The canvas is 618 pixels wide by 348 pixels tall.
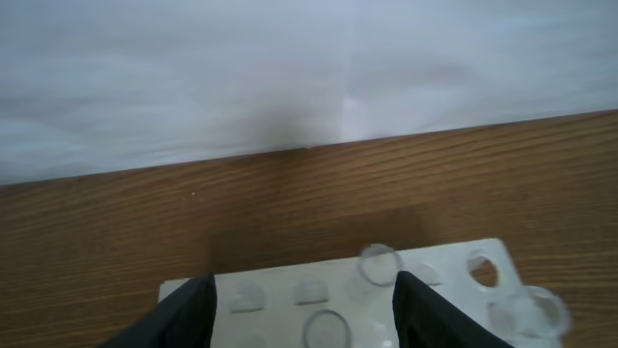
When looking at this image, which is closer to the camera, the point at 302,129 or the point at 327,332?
the point at 327,332

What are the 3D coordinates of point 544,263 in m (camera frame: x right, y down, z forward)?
(0.190, 0.070, 0.245)

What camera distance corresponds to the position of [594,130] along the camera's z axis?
1.022ft

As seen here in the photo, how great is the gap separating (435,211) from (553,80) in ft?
0.53

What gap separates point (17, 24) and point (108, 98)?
6.6 centimetres

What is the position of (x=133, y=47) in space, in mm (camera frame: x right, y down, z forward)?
(-118, -88, 215)

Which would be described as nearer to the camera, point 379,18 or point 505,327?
point 505,327

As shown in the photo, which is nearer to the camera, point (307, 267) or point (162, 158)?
point (307, 267)

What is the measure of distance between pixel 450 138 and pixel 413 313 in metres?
0.28

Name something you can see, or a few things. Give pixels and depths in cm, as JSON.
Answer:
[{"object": "round tube mouths", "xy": [379, 263], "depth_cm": 16.4}, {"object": "rack", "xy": [338, 294], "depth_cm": 15.8}]

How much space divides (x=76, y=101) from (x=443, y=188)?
320 millimetres

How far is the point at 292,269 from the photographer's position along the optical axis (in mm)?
165

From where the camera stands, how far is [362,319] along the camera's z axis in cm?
15.1

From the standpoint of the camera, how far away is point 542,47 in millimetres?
251

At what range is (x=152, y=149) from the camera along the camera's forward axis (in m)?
0.30

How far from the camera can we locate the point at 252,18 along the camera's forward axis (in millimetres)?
208

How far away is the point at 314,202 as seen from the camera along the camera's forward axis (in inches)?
11.27

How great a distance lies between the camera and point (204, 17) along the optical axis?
0.20 meters
